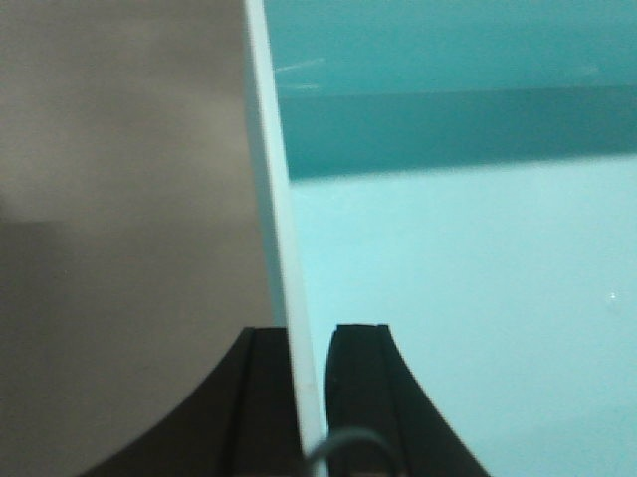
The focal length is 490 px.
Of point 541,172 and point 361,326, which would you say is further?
point 541,172

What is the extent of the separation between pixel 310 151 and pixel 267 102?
0.103m

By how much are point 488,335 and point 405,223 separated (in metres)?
0.060

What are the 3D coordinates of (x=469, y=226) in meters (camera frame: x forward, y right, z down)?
(0.222, 0.073, 0.004)

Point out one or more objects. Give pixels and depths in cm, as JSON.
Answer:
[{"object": "blue bin", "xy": [449, 279], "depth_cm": 21.7}]

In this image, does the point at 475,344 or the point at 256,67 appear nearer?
the point at 256,67

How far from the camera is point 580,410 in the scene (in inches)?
8.34

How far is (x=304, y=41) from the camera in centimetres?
21.8

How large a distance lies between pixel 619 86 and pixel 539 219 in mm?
101

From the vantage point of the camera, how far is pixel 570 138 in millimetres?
246

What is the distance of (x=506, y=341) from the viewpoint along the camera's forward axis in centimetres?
21.4

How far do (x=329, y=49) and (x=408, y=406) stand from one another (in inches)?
6.94

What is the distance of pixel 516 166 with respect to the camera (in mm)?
234

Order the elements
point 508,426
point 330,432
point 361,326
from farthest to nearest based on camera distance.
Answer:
point 508,426 → point 361,326 → point 330,432

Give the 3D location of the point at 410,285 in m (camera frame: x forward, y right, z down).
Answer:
(0.216, 0.045, 0.030)

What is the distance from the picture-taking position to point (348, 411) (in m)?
0.079

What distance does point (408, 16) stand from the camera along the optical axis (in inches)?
8.43

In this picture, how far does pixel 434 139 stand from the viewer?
0.233 m
